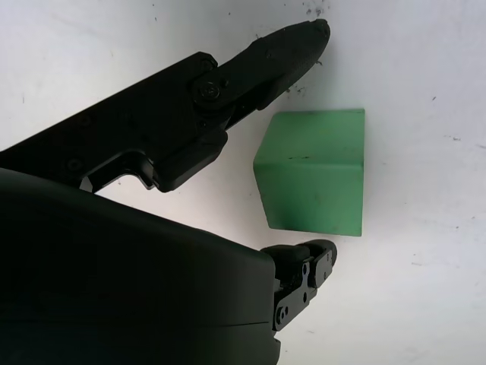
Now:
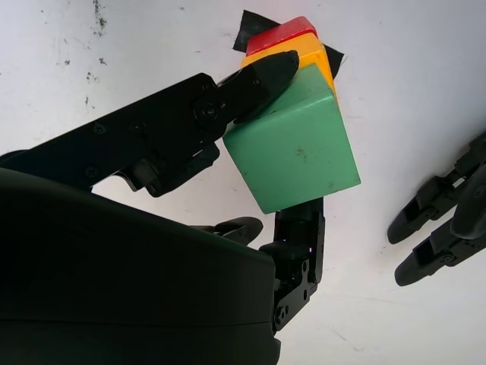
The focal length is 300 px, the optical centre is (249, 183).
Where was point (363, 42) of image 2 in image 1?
out of view
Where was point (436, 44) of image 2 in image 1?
out of view
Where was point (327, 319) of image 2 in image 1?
out of view
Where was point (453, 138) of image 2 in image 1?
out of view
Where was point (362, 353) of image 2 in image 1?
out of view
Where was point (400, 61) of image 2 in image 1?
out of view
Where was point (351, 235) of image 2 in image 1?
out of view
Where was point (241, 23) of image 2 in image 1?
out of view
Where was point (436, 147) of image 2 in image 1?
out of view
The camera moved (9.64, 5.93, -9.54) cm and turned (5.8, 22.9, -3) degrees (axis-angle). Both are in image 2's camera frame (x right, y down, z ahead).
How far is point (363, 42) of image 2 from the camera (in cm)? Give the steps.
In image 1: out of view, so can't triangulate
Depth by eye ~ 23.4 cm
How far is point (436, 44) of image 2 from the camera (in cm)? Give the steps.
In image 1: out of view, so can't triangulate
Depth by eye ~ 23.3 cm
